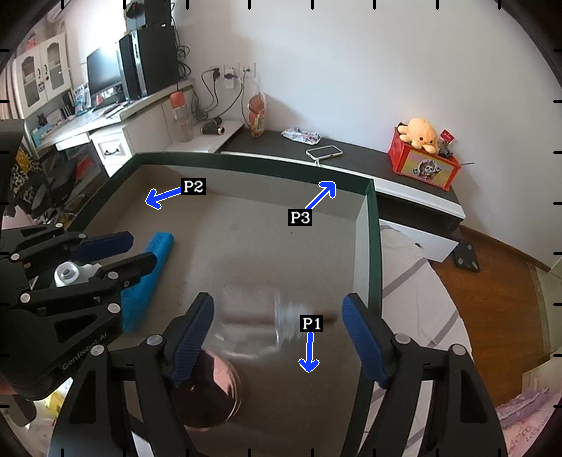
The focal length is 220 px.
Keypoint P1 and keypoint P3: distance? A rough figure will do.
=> 16 cm
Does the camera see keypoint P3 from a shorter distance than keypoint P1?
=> No
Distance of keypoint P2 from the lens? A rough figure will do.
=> 23 cm
